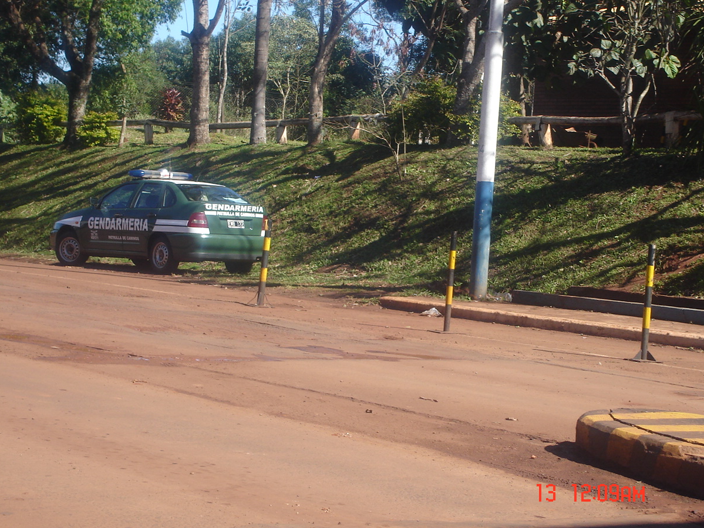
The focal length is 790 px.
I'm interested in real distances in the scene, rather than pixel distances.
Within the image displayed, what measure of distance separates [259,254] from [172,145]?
1385 cm

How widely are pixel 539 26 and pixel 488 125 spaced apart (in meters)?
9.28

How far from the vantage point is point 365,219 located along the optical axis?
1803 centimetres

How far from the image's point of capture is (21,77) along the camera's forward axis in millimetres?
50533

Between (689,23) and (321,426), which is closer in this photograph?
(321,426)

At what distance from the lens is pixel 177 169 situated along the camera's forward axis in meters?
25.2

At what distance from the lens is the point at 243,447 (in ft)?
15.1

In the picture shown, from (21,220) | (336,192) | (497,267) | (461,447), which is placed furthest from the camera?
(21,220)

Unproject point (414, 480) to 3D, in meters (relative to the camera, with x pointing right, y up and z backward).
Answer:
(0.33, -1.16, -4.24)

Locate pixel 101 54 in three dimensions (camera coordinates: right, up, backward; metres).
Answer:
(-15.33, 12.87, -48.69)

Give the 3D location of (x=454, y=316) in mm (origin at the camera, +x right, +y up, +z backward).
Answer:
(1578, -807, -12141)

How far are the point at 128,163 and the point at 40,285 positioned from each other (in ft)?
50.6

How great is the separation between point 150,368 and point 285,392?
4.25 feet

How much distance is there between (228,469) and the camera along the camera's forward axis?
166 inches

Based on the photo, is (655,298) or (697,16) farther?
(697,16)

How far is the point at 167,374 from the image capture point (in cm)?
642

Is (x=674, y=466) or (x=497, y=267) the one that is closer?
(x=674, y=466)

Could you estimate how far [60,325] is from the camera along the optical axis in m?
8.37

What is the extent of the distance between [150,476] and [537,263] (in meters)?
11.2

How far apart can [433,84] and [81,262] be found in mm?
9593

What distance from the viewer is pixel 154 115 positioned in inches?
2050

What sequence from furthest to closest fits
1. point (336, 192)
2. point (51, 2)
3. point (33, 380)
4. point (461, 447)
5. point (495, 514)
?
point (51, 2), point (336, 192), point (33, 380), point (461, 447), point (495, 514)

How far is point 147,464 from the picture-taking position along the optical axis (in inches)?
165
